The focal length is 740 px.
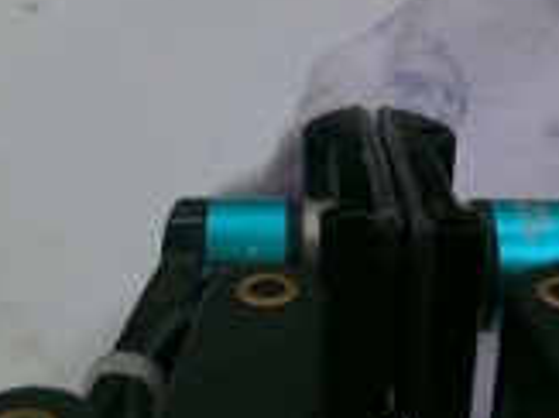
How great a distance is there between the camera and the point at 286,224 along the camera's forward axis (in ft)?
0.284

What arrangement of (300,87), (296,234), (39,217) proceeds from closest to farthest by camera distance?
(296,234) < (39,217) < (300,87)

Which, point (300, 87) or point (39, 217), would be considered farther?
point (300, 87)

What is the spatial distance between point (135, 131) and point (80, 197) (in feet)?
0.102

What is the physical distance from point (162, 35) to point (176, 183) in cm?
7.2

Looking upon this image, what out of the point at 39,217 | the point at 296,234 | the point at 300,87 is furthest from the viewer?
the point at 300,87

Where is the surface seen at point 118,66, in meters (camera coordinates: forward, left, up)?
(0.265, 0.058, 0.051)

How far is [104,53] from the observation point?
0.881 feet

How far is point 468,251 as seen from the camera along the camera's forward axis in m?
0.079

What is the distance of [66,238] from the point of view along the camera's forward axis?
0.218 meters

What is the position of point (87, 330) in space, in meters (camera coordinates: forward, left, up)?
(0.201, 0.051, -0.032)

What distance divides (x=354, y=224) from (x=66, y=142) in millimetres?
176

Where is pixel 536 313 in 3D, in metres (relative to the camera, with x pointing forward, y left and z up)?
(0.070, -0.024, -0.010)

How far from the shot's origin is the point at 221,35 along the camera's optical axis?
278 millimetres

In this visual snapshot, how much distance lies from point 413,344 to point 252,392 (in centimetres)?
2.8

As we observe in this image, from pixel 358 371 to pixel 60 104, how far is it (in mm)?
193

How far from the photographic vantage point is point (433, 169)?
9.0 centimetres

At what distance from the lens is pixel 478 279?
8.0cm

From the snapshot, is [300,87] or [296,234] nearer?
[296,234]

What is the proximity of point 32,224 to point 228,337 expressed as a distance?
0.168 metres

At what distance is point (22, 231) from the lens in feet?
0.718

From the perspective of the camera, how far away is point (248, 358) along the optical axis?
6.4 cm
